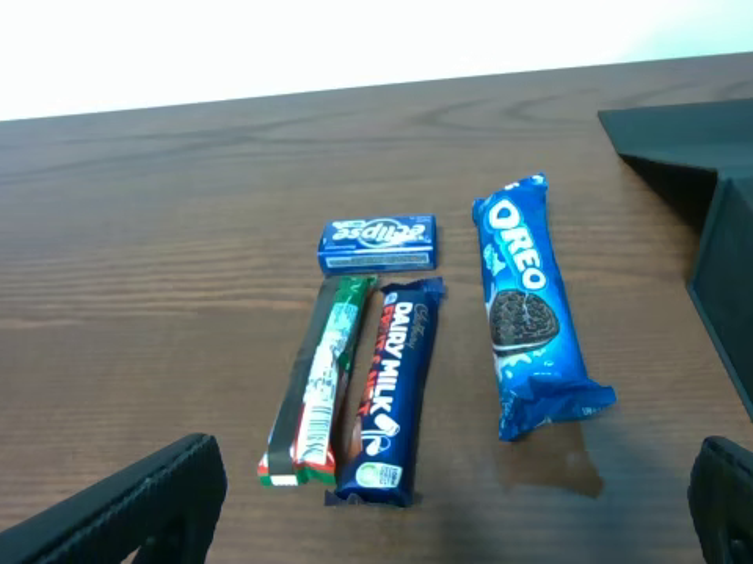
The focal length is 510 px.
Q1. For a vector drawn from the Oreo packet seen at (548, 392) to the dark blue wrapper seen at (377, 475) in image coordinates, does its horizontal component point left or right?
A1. left

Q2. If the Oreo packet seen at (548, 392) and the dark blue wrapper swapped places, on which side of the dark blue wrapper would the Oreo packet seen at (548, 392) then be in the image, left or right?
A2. left

